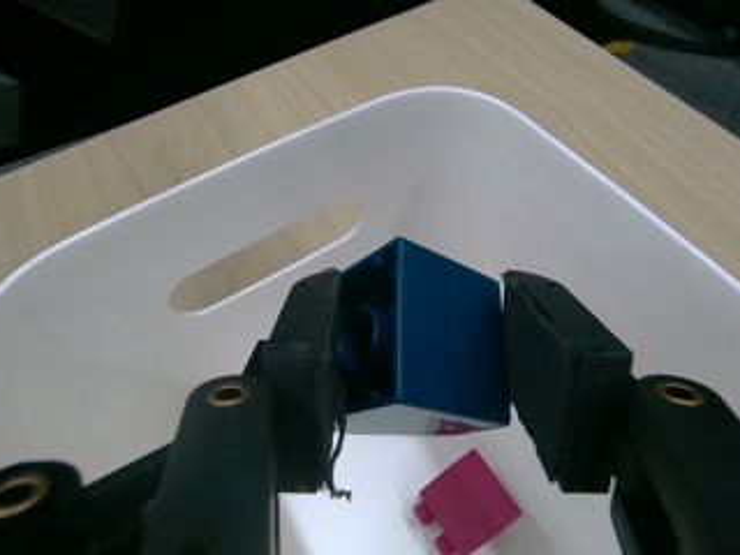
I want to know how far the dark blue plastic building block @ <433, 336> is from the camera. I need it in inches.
Approximately 3 inches.
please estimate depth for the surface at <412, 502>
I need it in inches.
Approximately 9 inches.
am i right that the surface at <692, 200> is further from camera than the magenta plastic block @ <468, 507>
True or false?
True.
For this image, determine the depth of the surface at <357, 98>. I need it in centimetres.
Approximately 40 centimetres.
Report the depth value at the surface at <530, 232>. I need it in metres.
Approximately 0.19 metres.
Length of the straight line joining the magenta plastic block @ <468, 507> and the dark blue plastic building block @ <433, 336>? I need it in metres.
Approximately 0.16 metres.
